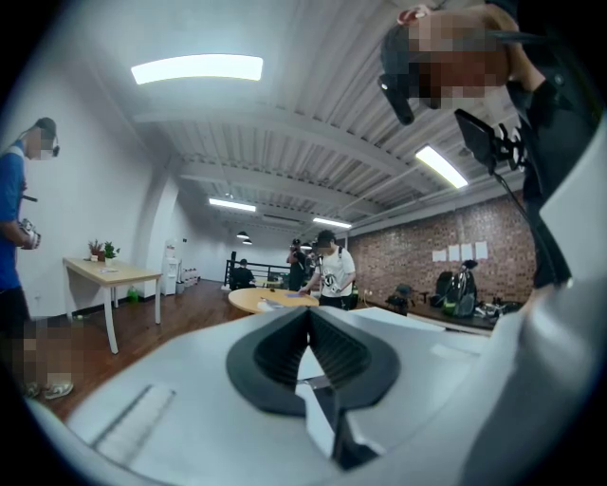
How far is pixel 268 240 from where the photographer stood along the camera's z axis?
502.4 cm

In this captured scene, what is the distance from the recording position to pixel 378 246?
3789mm

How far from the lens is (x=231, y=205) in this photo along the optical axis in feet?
10.212

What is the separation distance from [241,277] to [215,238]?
2.415 m

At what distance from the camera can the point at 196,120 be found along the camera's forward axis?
45.95 inches

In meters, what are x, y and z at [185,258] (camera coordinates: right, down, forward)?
(-3.224, 0.599, 3.258)

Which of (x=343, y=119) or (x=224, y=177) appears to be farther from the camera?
(x=224, y=177)

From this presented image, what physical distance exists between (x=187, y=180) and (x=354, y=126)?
3.480m

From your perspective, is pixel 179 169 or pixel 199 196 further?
pixel 199 196

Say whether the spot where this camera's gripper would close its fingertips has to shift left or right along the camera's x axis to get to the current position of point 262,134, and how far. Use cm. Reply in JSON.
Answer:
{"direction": "left", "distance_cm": 59.7}

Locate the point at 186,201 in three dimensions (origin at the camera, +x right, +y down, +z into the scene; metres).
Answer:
(-2.975, -0.898, 3.006)

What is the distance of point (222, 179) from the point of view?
245.9 cm

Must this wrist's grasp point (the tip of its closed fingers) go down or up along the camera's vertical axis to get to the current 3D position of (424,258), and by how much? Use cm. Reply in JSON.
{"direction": "down", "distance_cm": 40.7}

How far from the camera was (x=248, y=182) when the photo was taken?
8.509ft

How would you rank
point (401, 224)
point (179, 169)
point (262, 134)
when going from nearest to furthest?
point (262, 134) → point (179, 169) → point (401, 224)

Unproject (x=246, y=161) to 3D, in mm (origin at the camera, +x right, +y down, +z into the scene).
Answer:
(-1065, -1406, 2399)

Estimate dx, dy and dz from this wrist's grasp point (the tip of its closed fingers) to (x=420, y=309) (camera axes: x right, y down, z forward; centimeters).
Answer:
(111.5, 64.6, 94.2)

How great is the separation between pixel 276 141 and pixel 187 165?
1959 mm

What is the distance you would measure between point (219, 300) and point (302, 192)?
3.065m

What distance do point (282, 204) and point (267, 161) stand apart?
6.290ft

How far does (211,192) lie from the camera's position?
356.9 centimetres

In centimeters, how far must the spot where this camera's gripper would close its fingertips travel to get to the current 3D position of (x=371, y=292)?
436.5

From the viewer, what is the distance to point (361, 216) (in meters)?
4.384

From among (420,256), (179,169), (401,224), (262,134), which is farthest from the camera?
(401,224)

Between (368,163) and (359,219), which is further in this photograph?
(359,219)

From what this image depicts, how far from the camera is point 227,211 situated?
4483 mm

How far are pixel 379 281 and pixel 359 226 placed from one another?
191.2 centimetres
